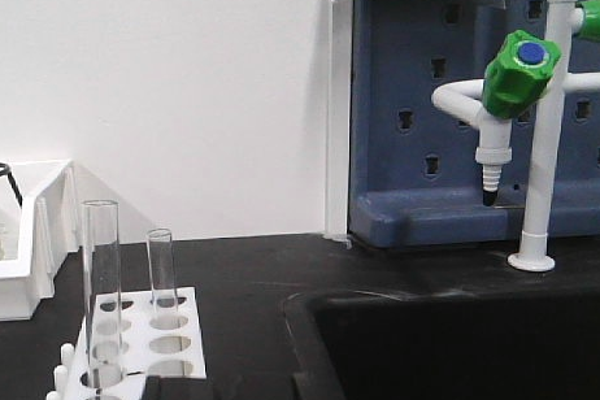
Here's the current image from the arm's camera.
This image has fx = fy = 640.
Looking at the green knob seen at (518,75), how wide is it, in m? Number only. 0.04
